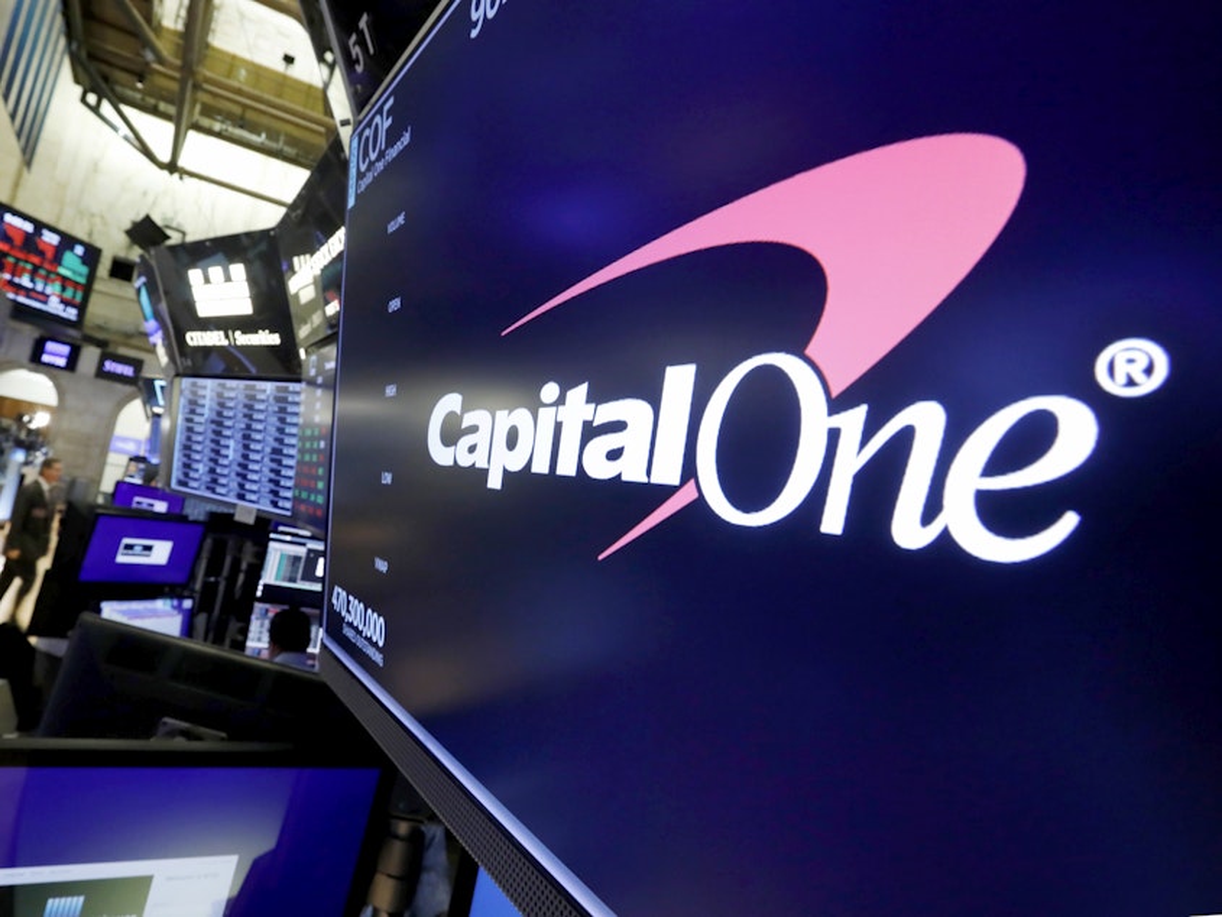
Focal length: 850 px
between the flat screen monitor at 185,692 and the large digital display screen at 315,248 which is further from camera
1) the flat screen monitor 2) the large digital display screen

2

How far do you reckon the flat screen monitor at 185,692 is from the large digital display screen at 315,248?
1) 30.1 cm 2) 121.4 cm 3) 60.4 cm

2

